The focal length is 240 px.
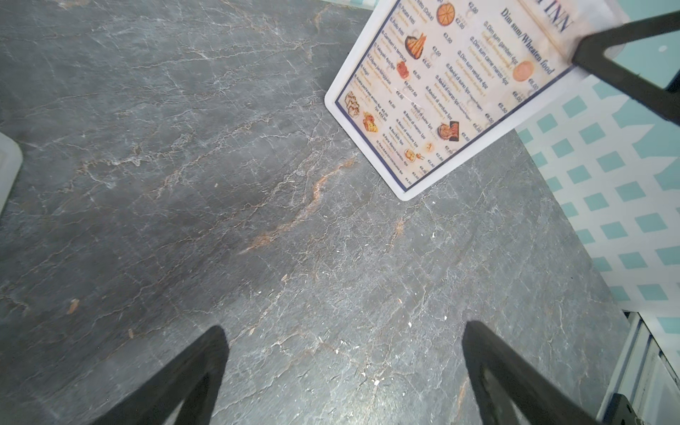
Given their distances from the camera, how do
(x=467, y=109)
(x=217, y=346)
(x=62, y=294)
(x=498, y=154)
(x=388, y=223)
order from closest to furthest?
1. (x=217, y=346)
2. (x=62, y=294)
3. (x=467, y=109)
4. (x=388, y=223)
5. (x=498, y=154)

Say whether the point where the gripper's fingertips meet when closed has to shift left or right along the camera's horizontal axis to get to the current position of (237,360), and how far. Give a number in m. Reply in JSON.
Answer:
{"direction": "left", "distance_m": 0.084}

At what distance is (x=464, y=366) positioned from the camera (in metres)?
0.272

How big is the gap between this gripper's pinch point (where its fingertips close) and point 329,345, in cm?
14.4

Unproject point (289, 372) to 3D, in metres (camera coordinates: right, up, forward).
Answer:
(-0.045, -0.131, 0.200)

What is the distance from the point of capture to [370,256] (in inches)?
10.66

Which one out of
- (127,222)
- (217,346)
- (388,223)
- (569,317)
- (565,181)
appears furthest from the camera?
(565,181)

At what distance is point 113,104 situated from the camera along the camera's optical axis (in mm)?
213

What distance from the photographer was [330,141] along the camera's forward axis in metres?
0.303

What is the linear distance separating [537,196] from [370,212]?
15.89 inches

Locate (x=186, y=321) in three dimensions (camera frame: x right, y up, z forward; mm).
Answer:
(-121, -83, 183)

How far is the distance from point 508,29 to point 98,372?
376mm

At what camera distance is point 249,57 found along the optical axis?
0.293 metres

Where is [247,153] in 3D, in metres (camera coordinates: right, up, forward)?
(-0.101, 0.053, 0.251)

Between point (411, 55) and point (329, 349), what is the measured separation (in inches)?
10.87

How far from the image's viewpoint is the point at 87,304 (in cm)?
16.4

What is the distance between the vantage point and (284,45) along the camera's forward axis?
0.325 metres

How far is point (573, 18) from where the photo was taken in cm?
16.8

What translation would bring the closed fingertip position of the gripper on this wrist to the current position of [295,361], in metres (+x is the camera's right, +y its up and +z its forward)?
(-0.041, -0.075, 0.109)

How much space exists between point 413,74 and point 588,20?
0.126 m

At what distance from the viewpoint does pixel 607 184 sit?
1.546ft

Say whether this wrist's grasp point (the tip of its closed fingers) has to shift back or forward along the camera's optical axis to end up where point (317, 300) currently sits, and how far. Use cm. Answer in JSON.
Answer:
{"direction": "forward", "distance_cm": 13.5}

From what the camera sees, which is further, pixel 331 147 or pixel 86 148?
pixel 331 147

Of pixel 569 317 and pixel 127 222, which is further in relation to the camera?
pixel 569 317

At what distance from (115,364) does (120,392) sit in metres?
0.017

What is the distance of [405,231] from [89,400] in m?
0.298

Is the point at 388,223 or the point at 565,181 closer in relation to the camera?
the point at 388,223
